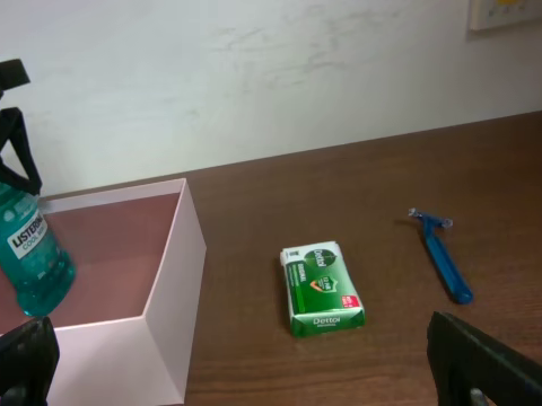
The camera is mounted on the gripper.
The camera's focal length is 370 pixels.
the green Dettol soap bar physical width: 5 cm
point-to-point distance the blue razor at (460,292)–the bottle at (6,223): 39 cm
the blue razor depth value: 29 cm
